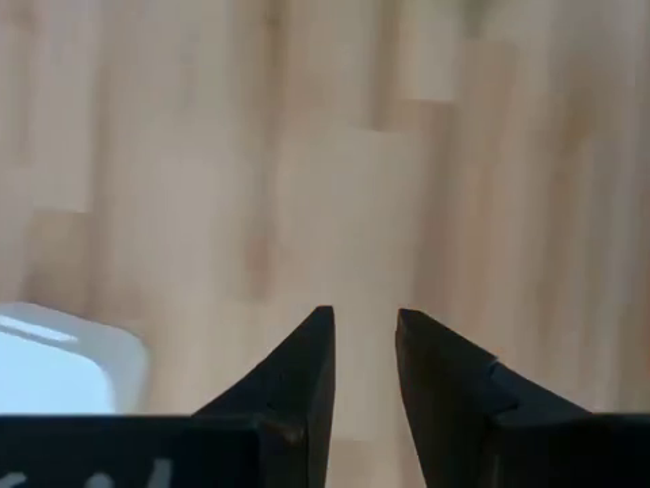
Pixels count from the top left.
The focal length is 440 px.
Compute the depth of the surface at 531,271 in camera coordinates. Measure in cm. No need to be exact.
34 centimetres or so.

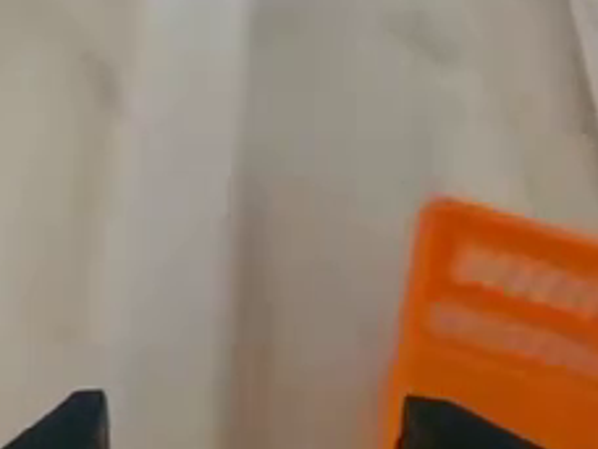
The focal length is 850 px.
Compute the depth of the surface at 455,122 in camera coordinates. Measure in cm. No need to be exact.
34 centimetres or so.

